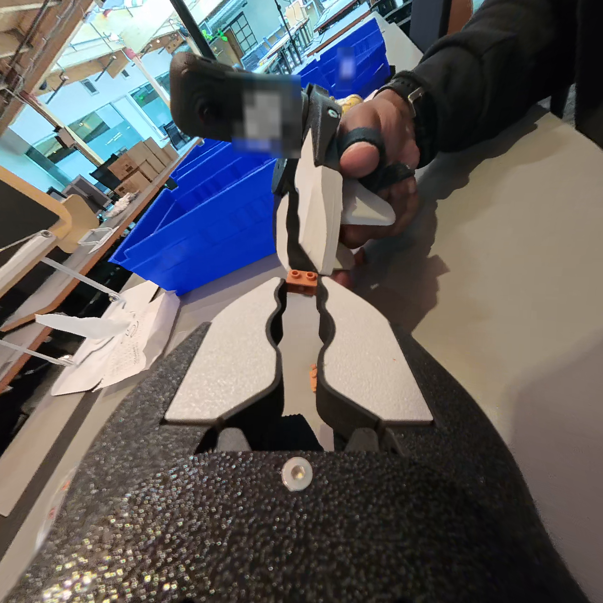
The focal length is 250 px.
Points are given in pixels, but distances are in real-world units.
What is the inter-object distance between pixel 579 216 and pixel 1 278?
0.666 metres

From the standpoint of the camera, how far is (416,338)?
7.01 inches

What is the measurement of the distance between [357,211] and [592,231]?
0.157 m

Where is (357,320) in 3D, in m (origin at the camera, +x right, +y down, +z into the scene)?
(0.021, 0.007, 0.095)

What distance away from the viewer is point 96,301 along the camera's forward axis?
172.3 centimetres

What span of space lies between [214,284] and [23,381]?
5.077 ft

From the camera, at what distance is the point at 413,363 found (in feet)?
0.255

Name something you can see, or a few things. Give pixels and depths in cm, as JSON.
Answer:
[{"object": "white paper bag", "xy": [130, 343], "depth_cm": 33.4}, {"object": "grey table", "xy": [506, 260], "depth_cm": 17.9}, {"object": "small orange-brown brick", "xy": [301, 282], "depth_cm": 13.1}]

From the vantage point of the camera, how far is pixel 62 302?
1475mm

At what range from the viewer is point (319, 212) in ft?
0.419

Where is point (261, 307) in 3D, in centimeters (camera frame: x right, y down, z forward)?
(-1.6, 0.2, 10.2)

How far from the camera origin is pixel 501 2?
21.3 cm

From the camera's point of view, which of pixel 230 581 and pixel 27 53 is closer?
pixel 230 581

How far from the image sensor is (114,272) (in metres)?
2.011

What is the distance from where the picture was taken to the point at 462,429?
6.0 cm

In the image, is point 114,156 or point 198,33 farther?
point 114,156

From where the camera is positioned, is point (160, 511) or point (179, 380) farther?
point (179, 380)

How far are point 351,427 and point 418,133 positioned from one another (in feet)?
0.795
